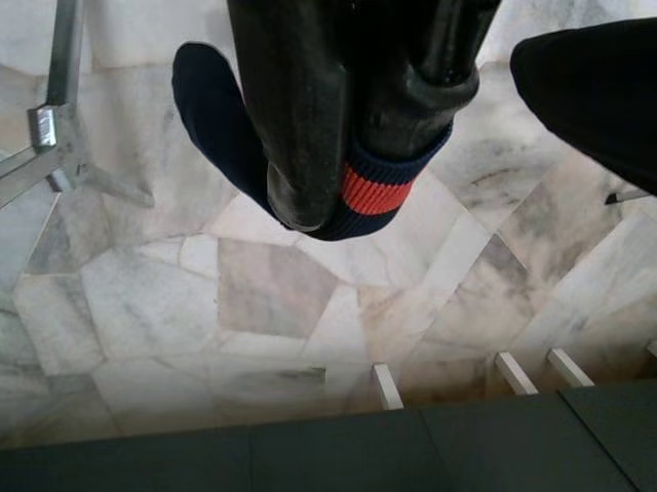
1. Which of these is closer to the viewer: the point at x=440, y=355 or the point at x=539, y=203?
the point at x=539, y=203
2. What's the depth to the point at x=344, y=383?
45.3 in
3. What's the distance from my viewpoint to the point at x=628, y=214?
40.9 in
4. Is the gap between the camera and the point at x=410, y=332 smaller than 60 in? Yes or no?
yes
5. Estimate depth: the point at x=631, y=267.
45.4 in
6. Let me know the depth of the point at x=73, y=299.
33.0 in
